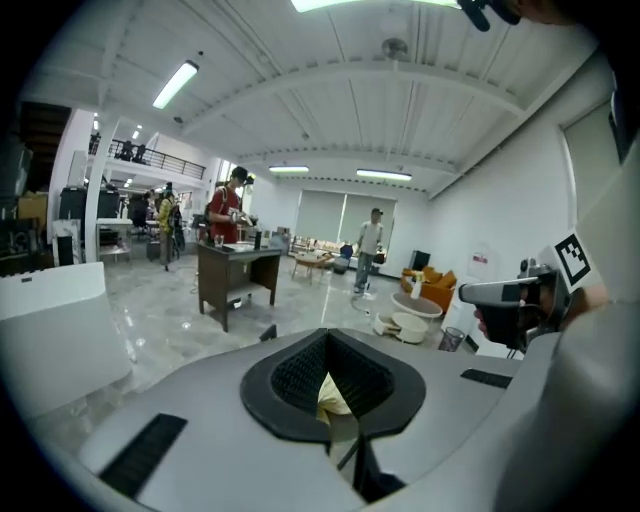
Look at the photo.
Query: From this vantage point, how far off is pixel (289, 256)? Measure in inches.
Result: It's roughly 200.8 inches from the lens.
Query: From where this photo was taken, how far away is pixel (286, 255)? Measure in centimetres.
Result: Close to 506.8 centimetres.
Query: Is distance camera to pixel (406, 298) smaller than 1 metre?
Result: No
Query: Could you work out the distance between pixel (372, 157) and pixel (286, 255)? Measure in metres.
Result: Best guess: 3.848 metres.
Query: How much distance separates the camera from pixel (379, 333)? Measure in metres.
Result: Approximately 1.538 metres.
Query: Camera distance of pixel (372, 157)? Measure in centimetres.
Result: 265.2 centimetres.
